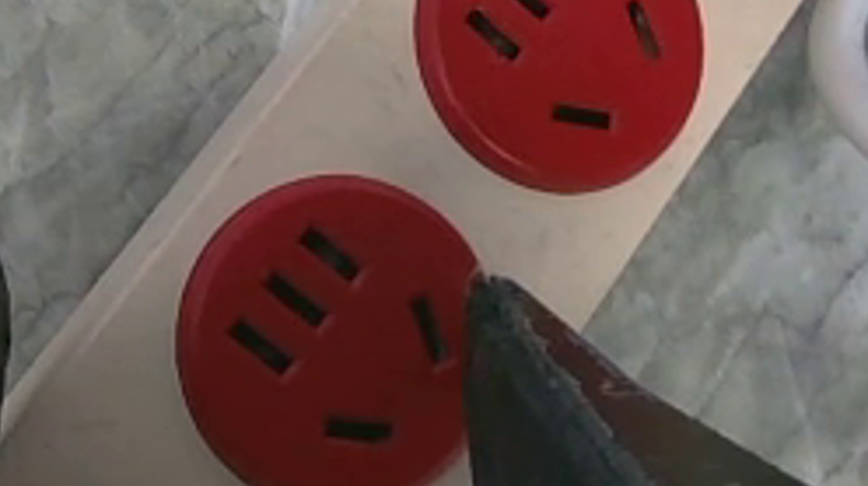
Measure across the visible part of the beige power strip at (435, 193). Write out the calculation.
True size ≈ 4.7 cm
Edges: (263, 77), (597, 303)
Size in the image = sqrt((597 - 263)^2 + (303 - 77)^2) = 403 px
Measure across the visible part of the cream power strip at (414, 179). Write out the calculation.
True size ≈ 4.7 cm
Edges: (264, 77), (596, 303)
Size in the image = sqrt((596 - 264)^2 + (303 - 77)^2) = 402 px
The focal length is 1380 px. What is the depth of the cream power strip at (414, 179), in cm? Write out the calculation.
Distance from the camera = focal length * true size / size in the image = 1380 * 4.7 / 402 = 16.1 cm
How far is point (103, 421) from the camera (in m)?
0.15
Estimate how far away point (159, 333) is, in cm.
14.8
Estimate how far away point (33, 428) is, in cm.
14.4
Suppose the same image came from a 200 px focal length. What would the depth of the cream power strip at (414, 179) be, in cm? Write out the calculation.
Distance from the camera = focal length * true size / size in the image = 200 * 4.7 / 402 = 2.3 cm
